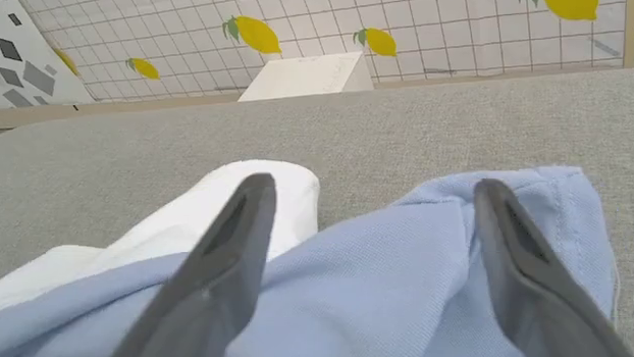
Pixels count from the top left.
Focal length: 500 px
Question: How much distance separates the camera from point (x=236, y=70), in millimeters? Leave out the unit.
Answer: 1123

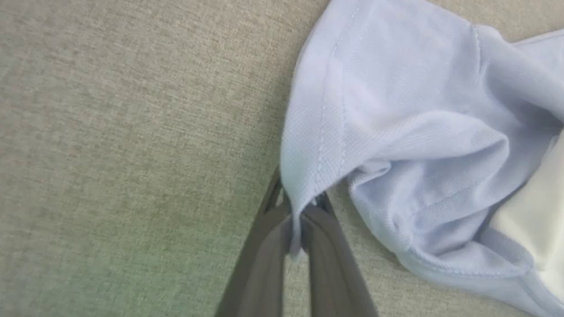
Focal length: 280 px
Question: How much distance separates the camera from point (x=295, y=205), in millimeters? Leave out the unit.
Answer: 85

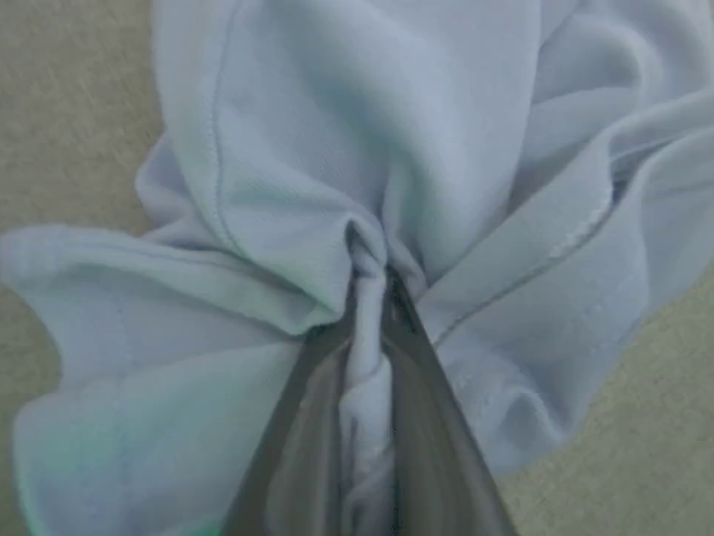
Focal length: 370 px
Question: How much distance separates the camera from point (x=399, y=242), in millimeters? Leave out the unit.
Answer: 98

